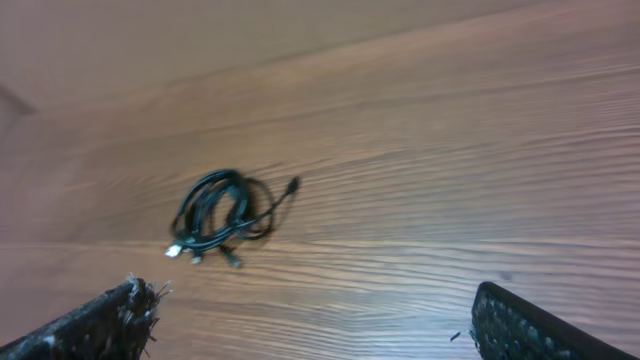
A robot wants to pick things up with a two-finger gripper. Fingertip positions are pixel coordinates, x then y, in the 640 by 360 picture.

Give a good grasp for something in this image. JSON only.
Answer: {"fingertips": [[227, 201], [257, 178]]}

